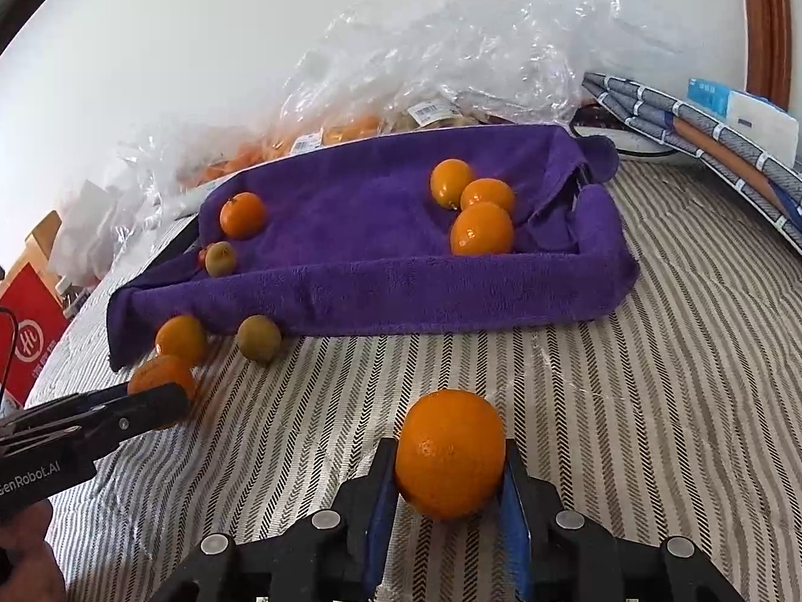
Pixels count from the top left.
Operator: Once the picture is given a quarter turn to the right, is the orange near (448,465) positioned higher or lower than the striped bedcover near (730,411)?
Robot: higher
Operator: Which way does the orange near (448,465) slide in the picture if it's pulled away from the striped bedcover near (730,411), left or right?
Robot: left
